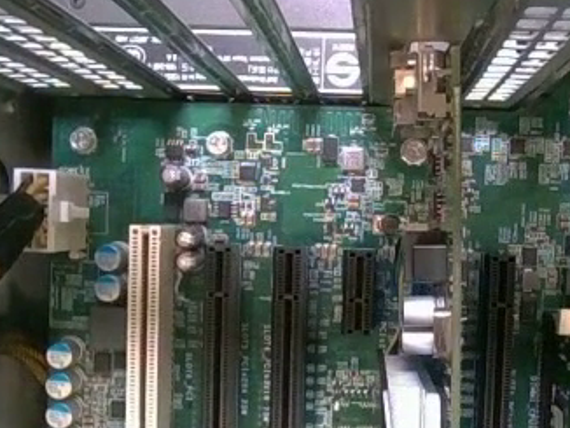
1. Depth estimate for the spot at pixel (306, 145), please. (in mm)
Somewhere near 207 millimetres.
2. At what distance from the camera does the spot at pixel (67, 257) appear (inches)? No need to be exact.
Depth: 9 inches.
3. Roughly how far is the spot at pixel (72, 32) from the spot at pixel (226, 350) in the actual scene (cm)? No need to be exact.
Straight line: 10 centimetres.
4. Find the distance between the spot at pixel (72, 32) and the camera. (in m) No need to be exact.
Looks like 0.15 metres.
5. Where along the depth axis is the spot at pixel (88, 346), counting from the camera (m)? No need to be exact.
0.21 metres or so.
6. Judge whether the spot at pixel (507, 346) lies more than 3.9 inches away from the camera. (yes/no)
yes
